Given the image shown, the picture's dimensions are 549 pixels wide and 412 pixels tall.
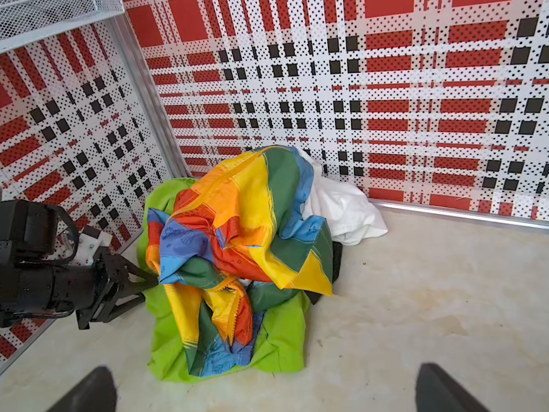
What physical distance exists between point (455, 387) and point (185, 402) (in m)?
0.41

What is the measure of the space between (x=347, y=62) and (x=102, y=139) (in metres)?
0.52

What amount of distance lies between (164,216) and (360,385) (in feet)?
1.15

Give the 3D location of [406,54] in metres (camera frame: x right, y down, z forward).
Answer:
(0.201, -0.217, 0.495)

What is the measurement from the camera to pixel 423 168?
604 millimetres

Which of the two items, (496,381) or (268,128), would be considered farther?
(268,128)

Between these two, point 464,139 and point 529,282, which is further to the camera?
point 464,139

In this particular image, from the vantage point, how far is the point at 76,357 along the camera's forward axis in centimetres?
49.2

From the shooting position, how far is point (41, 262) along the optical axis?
1.342ft

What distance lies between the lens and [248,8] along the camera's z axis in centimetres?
54.8

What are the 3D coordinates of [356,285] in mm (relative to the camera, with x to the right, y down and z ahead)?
(124, 113, 496)

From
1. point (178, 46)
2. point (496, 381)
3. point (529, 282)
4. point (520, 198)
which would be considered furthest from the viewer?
point (178, 46)

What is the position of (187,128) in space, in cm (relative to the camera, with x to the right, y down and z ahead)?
(-21.3, -17.7, 78.5)

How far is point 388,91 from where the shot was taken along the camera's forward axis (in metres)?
0.54

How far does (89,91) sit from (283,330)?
0.58 m

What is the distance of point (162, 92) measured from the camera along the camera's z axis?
2.449 feet

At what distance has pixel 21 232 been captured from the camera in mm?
385

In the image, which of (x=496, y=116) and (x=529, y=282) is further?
(x=496, y=116)

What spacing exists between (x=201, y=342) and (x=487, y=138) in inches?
20.57

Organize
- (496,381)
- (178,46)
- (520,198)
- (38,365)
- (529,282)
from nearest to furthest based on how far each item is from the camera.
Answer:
(496,381) → (529,282) → (38,365) → (520,198) → (178,46)

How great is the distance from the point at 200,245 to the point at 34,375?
13.14 inches

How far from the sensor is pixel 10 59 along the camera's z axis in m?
0.52

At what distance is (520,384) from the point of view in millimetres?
362
